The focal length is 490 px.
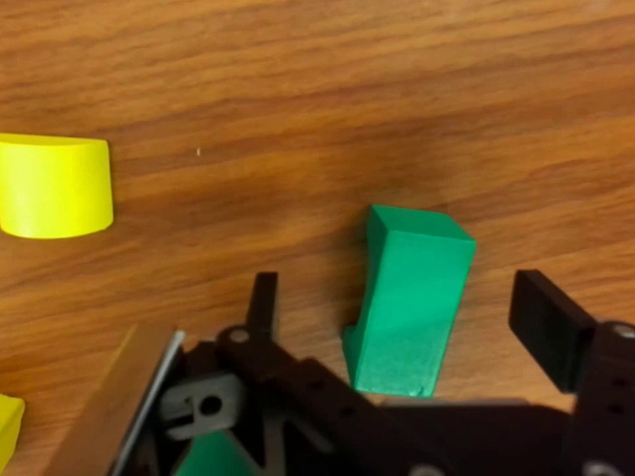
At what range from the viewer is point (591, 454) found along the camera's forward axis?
0.07 m

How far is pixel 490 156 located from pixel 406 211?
1.50 inches

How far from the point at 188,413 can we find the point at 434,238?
3.50 inches

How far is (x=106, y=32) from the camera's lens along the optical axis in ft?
0.54

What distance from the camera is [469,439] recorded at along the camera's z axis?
0.282 ft

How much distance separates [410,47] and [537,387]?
6.19 inches

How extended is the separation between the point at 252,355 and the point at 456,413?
0.147 feet

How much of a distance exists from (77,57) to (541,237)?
184 millimetres

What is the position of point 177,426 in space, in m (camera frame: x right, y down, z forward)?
(-0.032, 0.044, 0.112)

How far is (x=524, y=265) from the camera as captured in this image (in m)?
0.20

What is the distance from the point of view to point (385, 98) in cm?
17.4

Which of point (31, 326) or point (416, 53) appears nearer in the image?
point (416, 53)

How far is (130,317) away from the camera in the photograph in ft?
0.66

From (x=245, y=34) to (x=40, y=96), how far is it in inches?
2.95

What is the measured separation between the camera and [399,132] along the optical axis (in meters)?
0.18

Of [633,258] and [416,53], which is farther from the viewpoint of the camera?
[633,258]

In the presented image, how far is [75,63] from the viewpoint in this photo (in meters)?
0.17

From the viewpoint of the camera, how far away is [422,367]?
6.68 inches

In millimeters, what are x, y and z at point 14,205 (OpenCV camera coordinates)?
(-100, -11, 161)

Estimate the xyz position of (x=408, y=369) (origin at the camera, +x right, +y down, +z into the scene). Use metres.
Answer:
(0.032, 0.046, 0.170)
